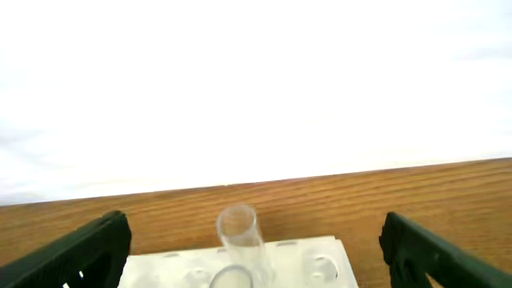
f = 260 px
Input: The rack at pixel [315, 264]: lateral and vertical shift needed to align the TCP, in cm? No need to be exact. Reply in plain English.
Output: To center the rack at pixel [315, 264] on the tool axis, the gripper moves 3 centimetres to the right and 4 centimetres down.
